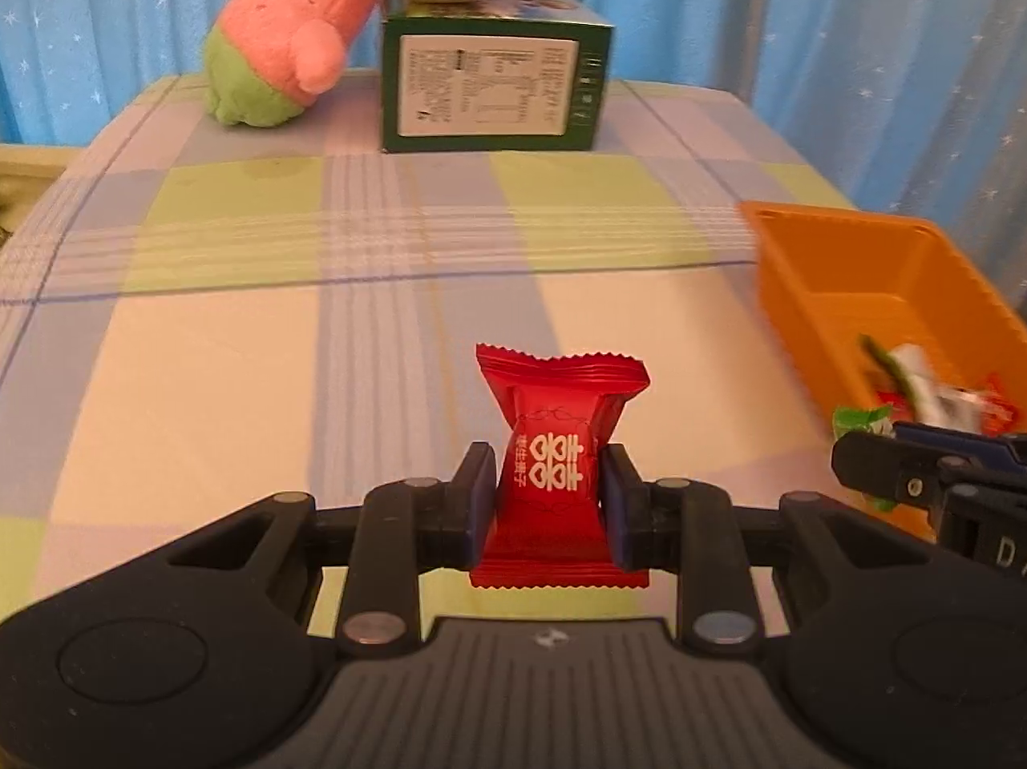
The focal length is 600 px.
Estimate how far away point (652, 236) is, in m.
0.476
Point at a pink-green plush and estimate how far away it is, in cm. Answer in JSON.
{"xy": [278, 41], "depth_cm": 47.3}
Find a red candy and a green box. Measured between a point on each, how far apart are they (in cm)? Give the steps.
Red candy: pixel (564, 406), depth ≈ 14.6 cm
Green box: pixel (506, 70), depth ≈ 49.7 cm
Gap across the image ≈ 23.9 cm
Depth gap = 49.7 - 14.6 = 35.1 cm
Straight-line distance = √(gap across the image² + depth gap²) = √(23.9² + 35.1²) = 42.5 cm
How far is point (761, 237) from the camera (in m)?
0.381
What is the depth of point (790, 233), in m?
0.421
